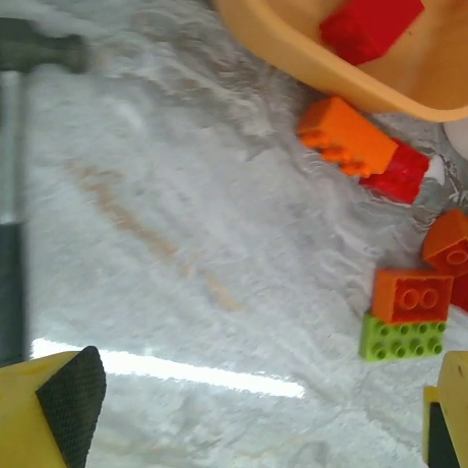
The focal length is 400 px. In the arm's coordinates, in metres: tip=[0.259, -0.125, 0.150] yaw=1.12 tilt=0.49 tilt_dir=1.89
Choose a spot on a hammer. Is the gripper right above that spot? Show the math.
Hammer: pixel (6, 275)
Spot straight below the gripper: (178, 261)
Error right in the image ≈ -0.082 m
Error up in the image ≈ 0.001 m
Image right, in the arm's axes = (cos(yaw), sin(yaw)) = (cos(1.12), sin(1.12)) = (0.436, 0.900)
Image up, in the arm's axes = (-sin(yaw), cos(yaw)) = (-0.900, 0.436)
Move = error right × image right + error up × image up = -0.082 × (0.436, 0.900) + 0.001 × (-0.900, 0.436) = (-0.037, -0.073) m
Goal = tip + move = (0.259, -0.125) + (-0.037, -0.073) = (0.222, -0.198) m
Length of the move = √((-0.037)² + (-0.073)²) = 0.082 m
Lined up (within 0.02 m)? 0.082 ≥ 0.02, so no
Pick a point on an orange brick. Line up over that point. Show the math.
Orange brick: pixel (344, 132)
Spot straight below the gripper: (178, 261)
Error right in the image ≈ 0.084 m
Error up in the image ≈ 0.070 m
Image right, in the arm's axes = (cos(yaw), sin(yaw)) = (cos(1.12), sin(1.12)) = (0.436, 0.900)
Image up, in the arm's axes = (-sin(yaw), cos(yaw)) = (-0.900, 0.436)
Move = error right × image right + error up × image up = 0.084 × (0.436, 0.900) + 0.070 × (-0.900, 0.436) = (-0.026, 0.106) m
Goal = tip + move = (0.259, -0.125) + (-0.026, 0.106) = (0.233, -0.019) m
Length of the move = √((-0.026)² + 0.106²) = 0.109 m
Lined up before the move (within 0.02 m)? 0.109 ≥ 0.02, so no
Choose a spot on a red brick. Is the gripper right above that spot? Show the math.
Red brick: pixel (399, 174)
Spot straight below the gripper: (178, 261)
Error right in the image ≈ 0.130 m
Error up in the image ≈ 0.048 m
Image right, in the arm's axes = (cos(yaw), sin(yaw)) = (cos(1.12), sin(1.12)) = (0.436, 0.900)
Image up, in the arm's axes = (-sin(yaw), cos(yaw)) = (-0.900, 0.436)
Move = error right × image right + error up × image up = 0.130 × (0.436, 0.900) + 0.048 × (-0.900, 0.436) = (0.013, 0.138) m
Goal = tip + move = (0.259, -0.125) + (0.013, 0.138) = (0.272, 0.013) m
Length of the move = √(0.013² + 0.138²) = 0.139 m
Lined up (within 0.02 m)? 0.139 ≥ 0.02, so no
